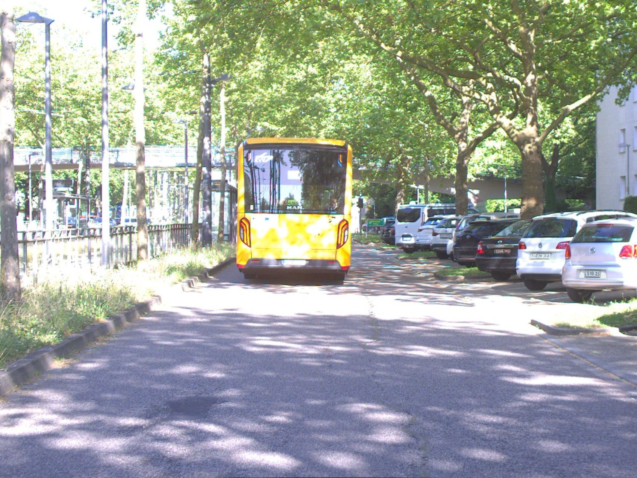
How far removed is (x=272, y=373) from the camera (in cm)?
1301

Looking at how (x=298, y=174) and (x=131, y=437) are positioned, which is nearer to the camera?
(x=131, y=437)

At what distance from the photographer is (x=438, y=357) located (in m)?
14.8

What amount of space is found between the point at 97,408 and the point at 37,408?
0.46 metres

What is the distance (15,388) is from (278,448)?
337 centimetres

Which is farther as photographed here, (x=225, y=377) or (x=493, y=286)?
(x=493, y=286)

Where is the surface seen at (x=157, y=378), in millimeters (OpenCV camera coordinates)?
(-1482, 1269, 12541)

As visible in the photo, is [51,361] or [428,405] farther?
[51,361]

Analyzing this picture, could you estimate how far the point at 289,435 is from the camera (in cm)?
941

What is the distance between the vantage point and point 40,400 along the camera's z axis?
1089cm

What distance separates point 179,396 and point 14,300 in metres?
5.48

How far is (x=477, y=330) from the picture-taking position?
1832 cm

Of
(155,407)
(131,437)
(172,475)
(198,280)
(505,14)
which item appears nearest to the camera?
(172,475)

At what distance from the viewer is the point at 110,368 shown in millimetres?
13148

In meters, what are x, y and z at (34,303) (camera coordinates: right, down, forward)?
(-3.40, 0.77, 16.30)

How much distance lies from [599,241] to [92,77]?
183 ft

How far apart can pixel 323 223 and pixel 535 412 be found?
18886 mm

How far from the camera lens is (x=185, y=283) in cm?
2628

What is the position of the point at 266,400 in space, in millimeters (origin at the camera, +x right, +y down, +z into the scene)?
(-423, 1313, 11148)

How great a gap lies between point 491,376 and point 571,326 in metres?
4.77

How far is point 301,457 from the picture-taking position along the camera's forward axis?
8559 mm

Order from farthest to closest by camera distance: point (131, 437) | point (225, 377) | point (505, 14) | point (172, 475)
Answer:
point (505, 14) → point (225, 377) → point (131, 437) → point (172, 475)

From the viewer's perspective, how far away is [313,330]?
1797cm
